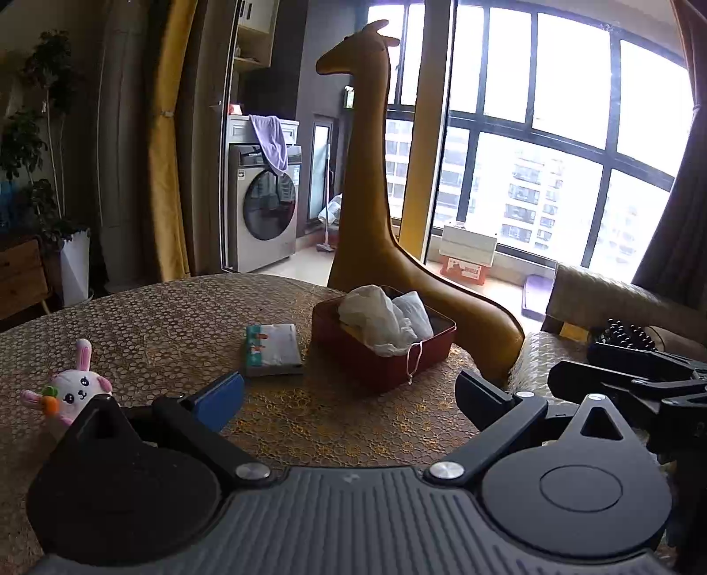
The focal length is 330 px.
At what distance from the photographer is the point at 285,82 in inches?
78.42

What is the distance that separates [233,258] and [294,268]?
19.72 inches

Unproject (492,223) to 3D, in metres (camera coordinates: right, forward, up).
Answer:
(1.135, 2.425, 0.561)

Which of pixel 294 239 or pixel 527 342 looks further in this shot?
pixel 294 239

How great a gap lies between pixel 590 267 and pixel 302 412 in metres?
2.646

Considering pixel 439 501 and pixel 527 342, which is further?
pixel 527 342

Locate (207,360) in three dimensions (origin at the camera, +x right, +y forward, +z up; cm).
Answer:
(-22.3, 47.2, -10.4)

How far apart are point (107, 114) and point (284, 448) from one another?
1.744 meters

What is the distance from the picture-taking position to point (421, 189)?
42.37 inches

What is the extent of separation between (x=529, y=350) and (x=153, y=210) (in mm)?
1656

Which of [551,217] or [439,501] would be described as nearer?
[439,501]

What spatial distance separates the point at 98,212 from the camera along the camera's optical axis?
4.422 ft

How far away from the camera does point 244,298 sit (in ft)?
2.207

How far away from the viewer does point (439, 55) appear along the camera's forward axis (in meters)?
0.856

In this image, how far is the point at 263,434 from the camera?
0.365m

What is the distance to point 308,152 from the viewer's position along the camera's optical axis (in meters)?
2.333

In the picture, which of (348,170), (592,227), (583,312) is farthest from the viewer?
(592,227)

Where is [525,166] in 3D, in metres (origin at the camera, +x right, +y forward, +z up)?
(1.329, 2.122, 0.961)

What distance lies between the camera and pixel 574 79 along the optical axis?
1.632 m

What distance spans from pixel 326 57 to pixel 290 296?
2.421ft

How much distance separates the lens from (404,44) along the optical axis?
2.170m

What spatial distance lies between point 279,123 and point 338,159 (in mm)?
947

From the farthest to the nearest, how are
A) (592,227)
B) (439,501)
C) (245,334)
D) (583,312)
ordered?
1. (592,227)
2. (583,312)
3. (245,334)
4. (439,501)
